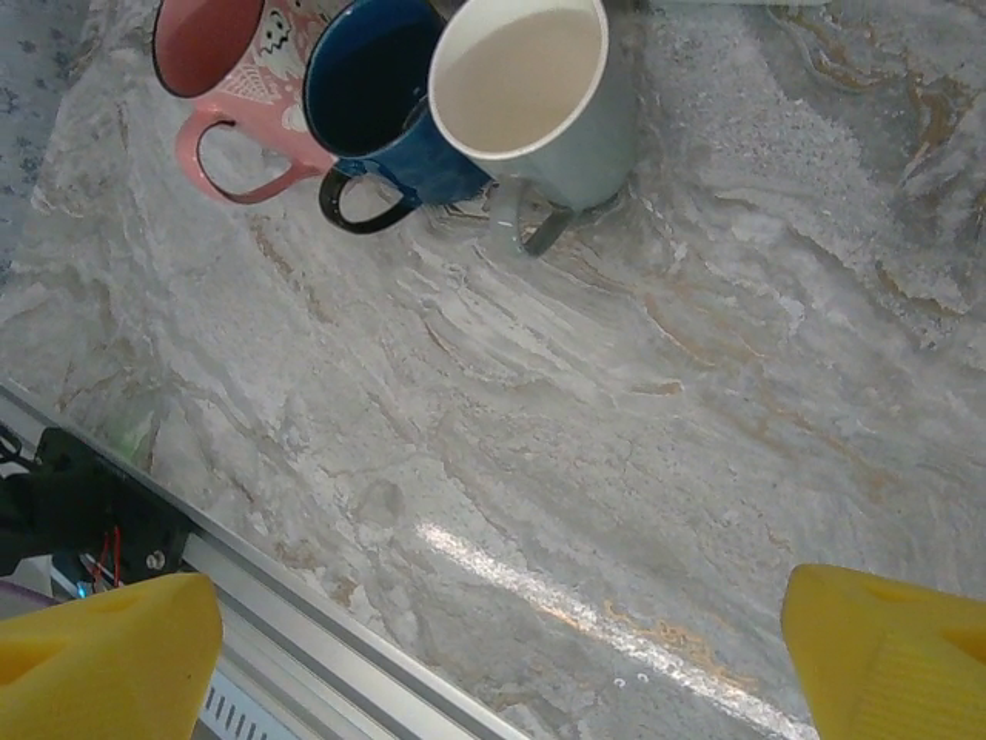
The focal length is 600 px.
Q: Suppose the image were accidentally flipped top-to-bottom. On which side of centre would the pink mug at 254,68 then be, right or left?
A: left
Q: For an observer opposite the camera and looking at it, does the white mug at 532,96 appear to the left of the pink mug at 254,68?
A: yes
Q: If this photo were printed on clear film and viewed from the back, would the white mug at 532,96 be on the left or right of the blue mug at 367,114?
A: left
